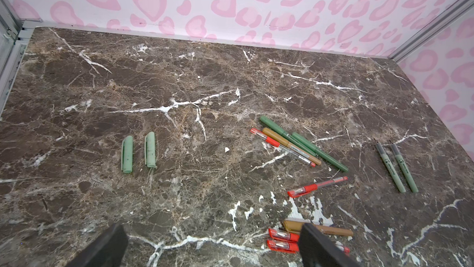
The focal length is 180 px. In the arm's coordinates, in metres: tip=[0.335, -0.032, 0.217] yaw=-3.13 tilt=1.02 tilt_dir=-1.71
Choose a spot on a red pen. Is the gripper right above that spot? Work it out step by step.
Red pen: at (307, 189)
Spot straight below the gripper: (177, 239)
Error right in the picture ≈ 0.234 m
Error up in the picture ≈ 0.077 m
Picture right, in the arm's axes = (cos(yaw), sin(yaw)) = (cos(-3.13), sin(-3.13)) = (-1.000, -0.012)
Picture up, in the arm's axes = (-sin(yaw), cos(yaw)) = (0.012, -1.000)
Move = error right × picture right + error up × picture up = 0.234 × (-1.000, -0.012) + 0.077 × (0.012, -1.000) = (-0.233, -0.080) m
Goal = tip + move = (0.335, -0.032) + (-0.233, -0.080) = (0.102, -0.112) m
Length of the move = √((-0.233)² + (-0.080)²) = 0.246 m
Lined up (within 0.02 m)? 0.246 ≥ 0.02, so no
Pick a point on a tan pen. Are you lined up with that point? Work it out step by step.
Tan pen: at (267, 130)
Spot straight below the gripper: (177, 239)
Error right in the picture ≈ 0.168 m
Error up in the picture ≈ 0.187 m
Picture right, in the arm's axes = (cos(yaw), sin(yaw)) = (cos(-3.13), sin(-3.13)) = (-1.000, -0.012)
Picture up, in the arm's axes = (-sin(yaw), cos(yaw)) = (0.012, -1.000)
Move = error right × picture right + error up × picture up = 0.168 × (-1.000, -0.012) + 0.187 × (0.012, -1.000) = (-0.166, -0.189) m
Goal = tip + move = (0.335, -0.032) + (-0.166, -0.189) = (0.169, -0.221) m
Length of the move = √((-0.166)² + (-0.189)²) = 0.252 m
Lined up (within 0.02 m)? 0.252 ≥ 0.02, so no
